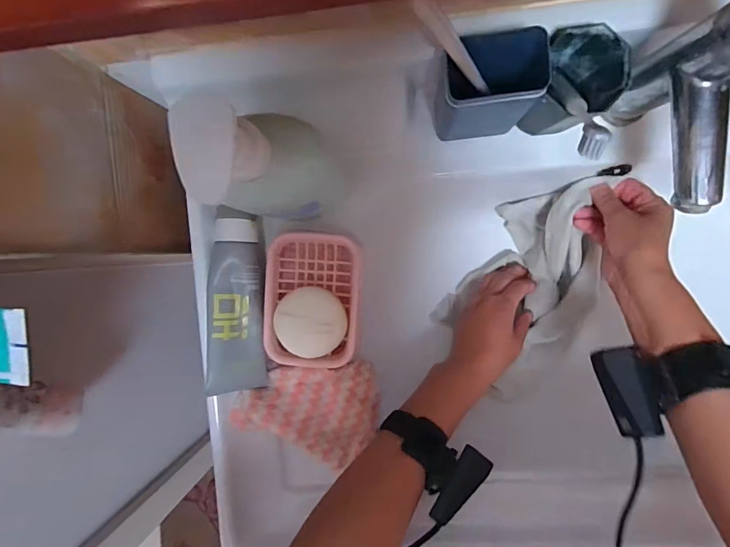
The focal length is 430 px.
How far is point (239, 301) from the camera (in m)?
0.386
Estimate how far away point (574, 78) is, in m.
0.317
